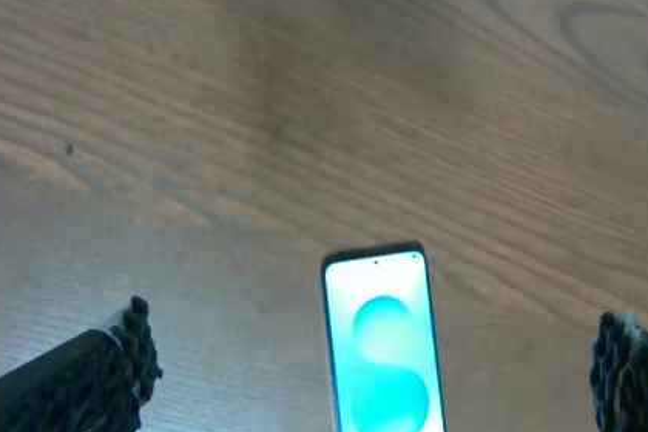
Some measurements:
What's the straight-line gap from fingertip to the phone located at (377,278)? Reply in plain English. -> Straight-line range from the fingertips to the phone located at (377,278): 24.9 centimeters.
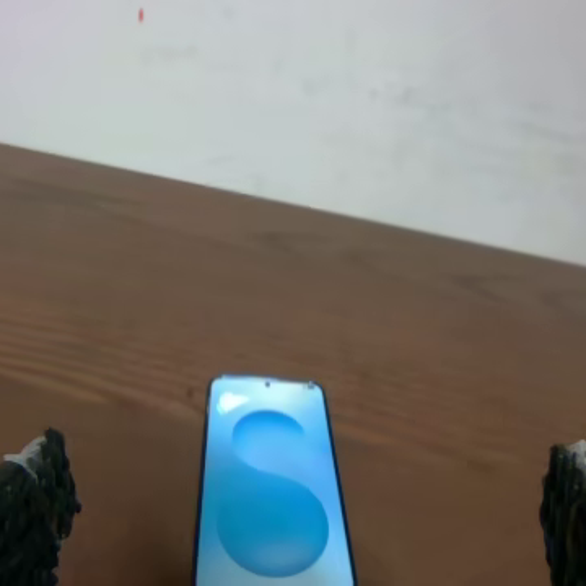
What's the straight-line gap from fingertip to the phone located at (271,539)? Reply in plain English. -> Straight-line range from the fingertips to the phone located at (271,539): 18.2 centimeters.
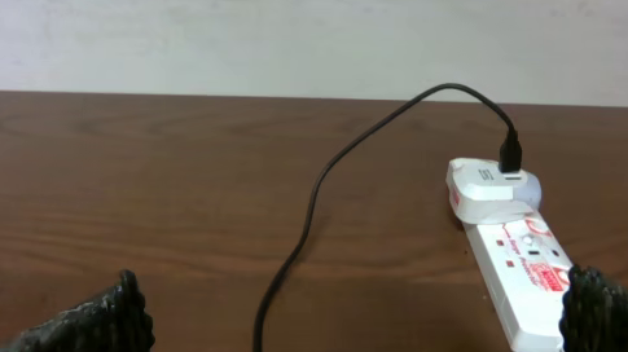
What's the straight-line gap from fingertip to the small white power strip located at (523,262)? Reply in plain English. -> Straight-line range from the fingertips to the small white power strip located at (523,262): 24.5 centimeters.
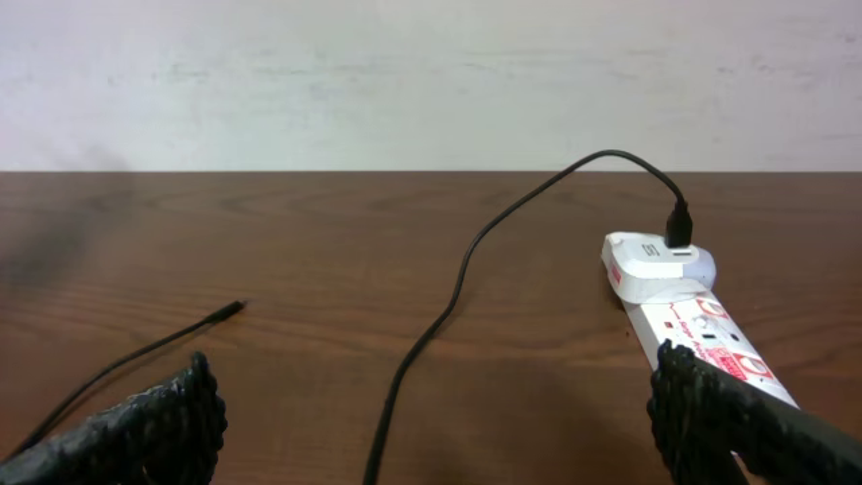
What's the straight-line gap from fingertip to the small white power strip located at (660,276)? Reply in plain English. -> Straight-line range from the fingertips to the small white power strip located at (660,276): 27.4 centimeters.
